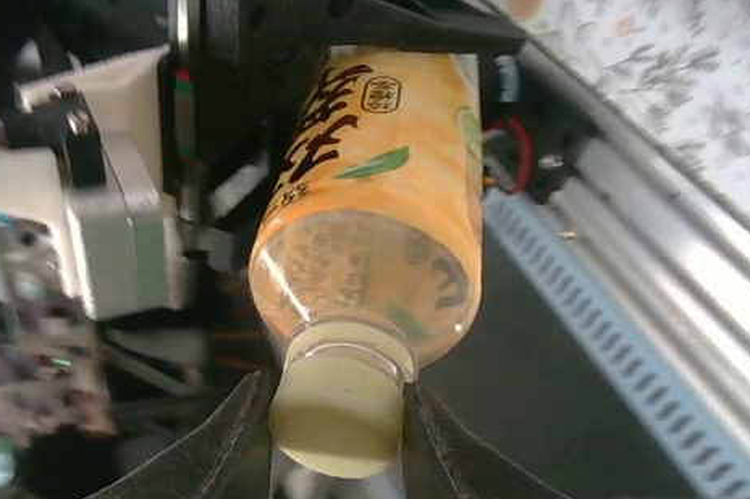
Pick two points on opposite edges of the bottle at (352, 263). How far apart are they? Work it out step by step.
Real size ≈ 6.1 cm
Opposite edges: (251, 263), (480, 263)
Apparent size = 480 - 251 = 229 px
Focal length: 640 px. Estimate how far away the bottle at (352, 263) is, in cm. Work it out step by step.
Distance from the camera = focal length · real size / apparent size = 640 · 6.1 / 229 = 17.0 cm
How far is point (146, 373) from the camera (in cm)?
310.7
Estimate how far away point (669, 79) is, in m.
0.363
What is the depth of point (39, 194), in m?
0.158
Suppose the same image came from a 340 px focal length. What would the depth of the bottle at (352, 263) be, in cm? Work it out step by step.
Distance from the camera = focal length · real size / apparent size = 340 · 6.1 / 229 = 9.1 cm
